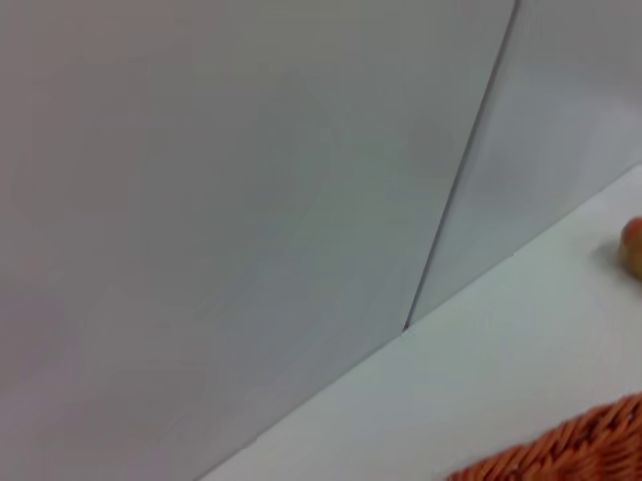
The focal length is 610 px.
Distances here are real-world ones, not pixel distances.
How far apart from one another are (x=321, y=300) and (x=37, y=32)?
18.6 cm

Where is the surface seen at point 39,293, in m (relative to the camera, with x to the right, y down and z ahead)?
(-0.077, 0.014, 0.174)

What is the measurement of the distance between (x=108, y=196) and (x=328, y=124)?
0.088 m

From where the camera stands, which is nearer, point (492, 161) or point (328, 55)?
point (328, 55)

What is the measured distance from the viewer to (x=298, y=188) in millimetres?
234

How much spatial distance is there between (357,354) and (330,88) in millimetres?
195

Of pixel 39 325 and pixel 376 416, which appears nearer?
pixel 39 325

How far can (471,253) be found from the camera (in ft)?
1.376

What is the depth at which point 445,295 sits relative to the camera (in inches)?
16.90

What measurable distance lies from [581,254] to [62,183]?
45.4cm

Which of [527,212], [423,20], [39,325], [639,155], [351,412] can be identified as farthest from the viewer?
[639,155]

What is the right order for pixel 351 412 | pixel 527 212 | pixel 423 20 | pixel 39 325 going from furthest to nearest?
1. pixel 527 212
2. pixel 351 412
3. pixel 423 20
4. pixel 39 325

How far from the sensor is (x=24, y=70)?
143mm

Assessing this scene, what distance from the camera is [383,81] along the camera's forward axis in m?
0.237

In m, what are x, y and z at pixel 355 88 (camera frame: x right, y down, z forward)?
(0.015, -0.057, 0.227)

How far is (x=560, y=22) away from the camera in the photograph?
319mm

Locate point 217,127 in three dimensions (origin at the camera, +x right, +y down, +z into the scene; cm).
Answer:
(-3.0, -3.6, 19.0)

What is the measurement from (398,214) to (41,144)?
190 mm

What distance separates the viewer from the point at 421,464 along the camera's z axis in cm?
32.7

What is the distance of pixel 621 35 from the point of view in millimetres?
403

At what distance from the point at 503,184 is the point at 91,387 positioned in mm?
283

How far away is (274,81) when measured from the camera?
0.645ft
